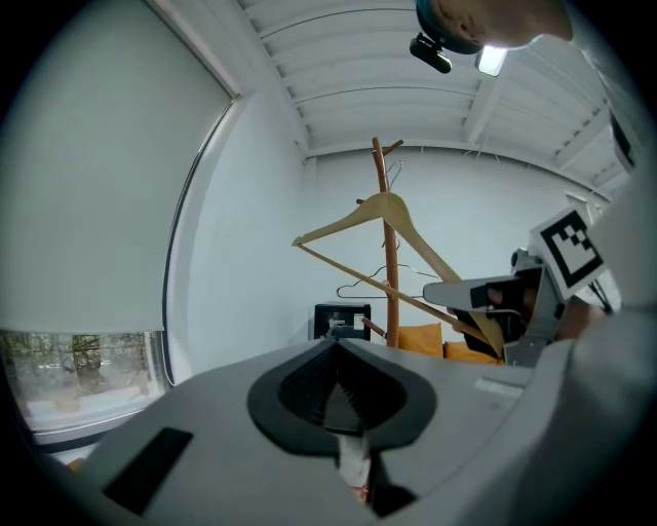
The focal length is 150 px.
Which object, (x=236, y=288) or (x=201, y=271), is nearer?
(x=201, y=271)

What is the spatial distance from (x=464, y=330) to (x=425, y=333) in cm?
120.8

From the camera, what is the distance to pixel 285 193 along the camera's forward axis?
1313 mm

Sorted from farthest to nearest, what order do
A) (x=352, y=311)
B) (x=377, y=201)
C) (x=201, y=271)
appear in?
(x=352, y=311) > (x=201, y=271) > (x=377, y=201)

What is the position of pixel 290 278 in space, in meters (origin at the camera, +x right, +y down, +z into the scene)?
(-0.360, 0.151, 1.363)

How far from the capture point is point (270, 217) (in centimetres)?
109.8

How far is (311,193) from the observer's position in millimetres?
1656

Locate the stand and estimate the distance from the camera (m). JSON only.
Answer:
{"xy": [390, 272], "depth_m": 0.417}

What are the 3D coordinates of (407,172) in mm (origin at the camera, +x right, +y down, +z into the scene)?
(844, -990, 1461)

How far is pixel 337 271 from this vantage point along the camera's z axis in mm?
1483

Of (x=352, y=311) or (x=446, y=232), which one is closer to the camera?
(x=352, y=311)

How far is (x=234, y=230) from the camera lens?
76.9 centimetres

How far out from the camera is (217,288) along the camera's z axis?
25.58 inches

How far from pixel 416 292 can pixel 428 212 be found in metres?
0.792

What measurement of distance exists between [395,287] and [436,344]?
1.061 meters

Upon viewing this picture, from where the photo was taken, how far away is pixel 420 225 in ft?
4.412

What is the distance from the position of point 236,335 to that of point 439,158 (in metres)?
2.489

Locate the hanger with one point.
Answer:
(385, 219)

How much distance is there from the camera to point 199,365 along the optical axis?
0.491 meters
